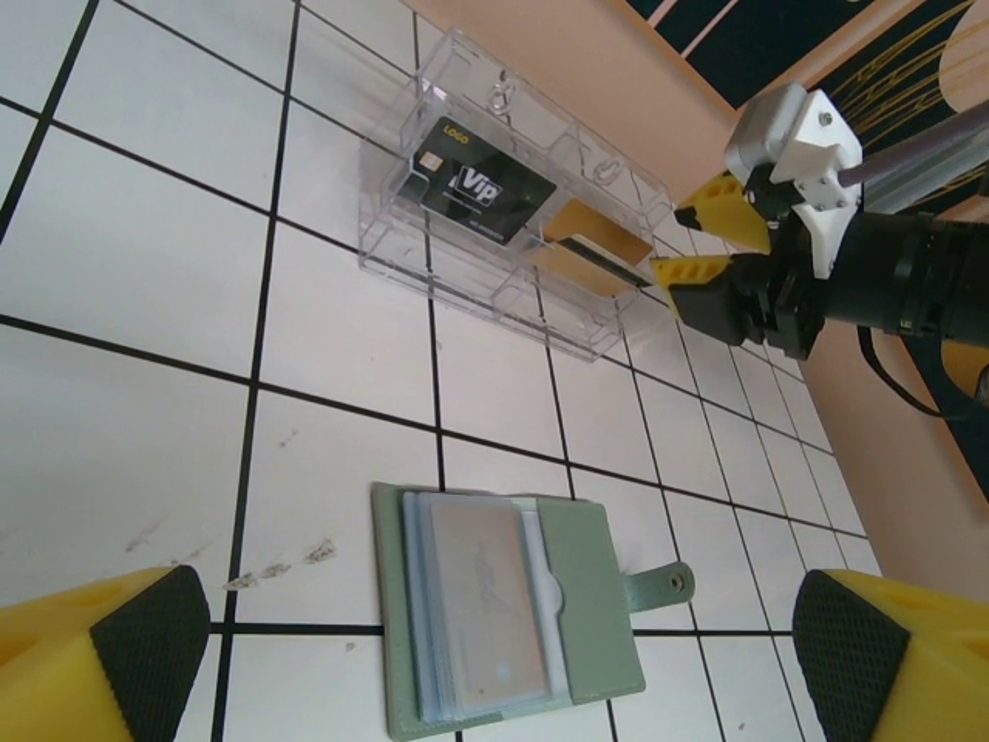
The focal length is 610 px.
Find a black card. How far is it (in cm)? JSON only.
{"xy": [482, 189], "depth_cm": 36.7}
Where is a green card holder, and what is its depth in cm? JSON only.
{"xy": [598, 595], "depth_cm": 33.6}
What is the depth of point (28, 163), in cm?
24.2
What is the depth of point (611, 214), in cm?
39.9
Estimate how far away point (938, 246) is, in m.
0.280
